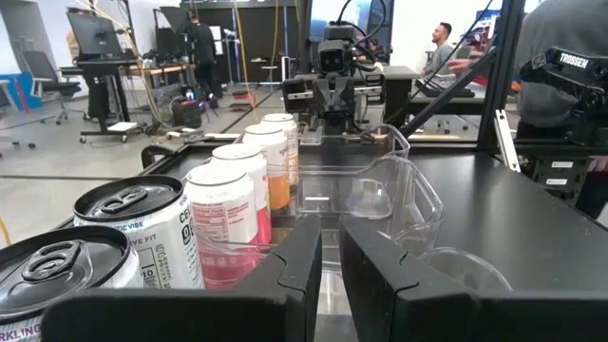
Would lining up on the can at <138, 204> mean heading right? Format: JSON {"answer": false}
